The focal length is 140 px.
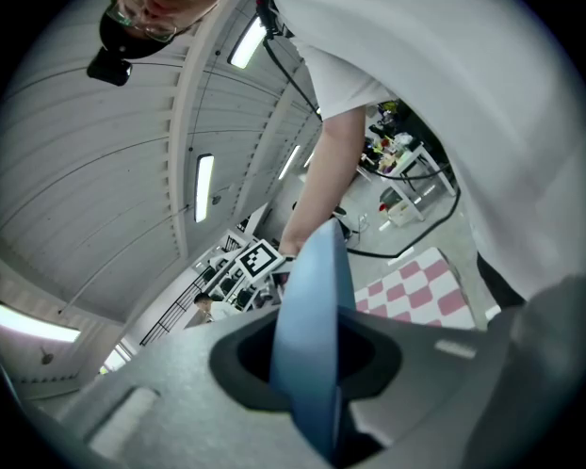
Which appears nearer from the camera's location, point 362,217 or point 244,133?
point 244,133

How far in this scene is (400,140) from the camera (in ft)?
3.964

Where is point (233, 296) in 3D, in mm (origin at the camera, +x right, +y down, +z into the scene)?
(-1182, 1214, 2564)

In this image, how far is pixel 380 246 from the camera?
1.967m

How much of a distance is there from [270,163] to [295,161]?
4.581 ft

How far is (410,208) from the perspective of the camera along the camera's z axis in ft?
5.203

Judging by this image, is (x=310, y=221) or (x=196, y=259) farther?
(x=196, y=259)

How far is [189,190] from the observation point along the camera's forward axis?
77.07 inches

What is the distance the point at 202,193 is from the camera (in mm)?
1780

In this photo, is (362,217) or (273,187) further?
(273,187)

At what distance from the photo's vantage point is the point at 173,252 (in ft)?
7.960

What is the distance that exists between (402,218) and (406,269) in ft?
5.583

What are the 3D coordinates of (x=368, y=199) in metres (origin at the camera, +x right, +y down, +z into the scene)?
(1.931, -0.909, 3.317)

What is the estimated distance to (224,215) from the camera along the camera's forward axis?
11.560 ft

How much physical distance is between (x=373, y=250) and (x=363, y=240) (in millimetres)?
445

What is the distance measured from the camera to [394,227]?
1925mm

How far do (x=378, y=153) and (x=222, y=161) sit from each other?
252.4cm
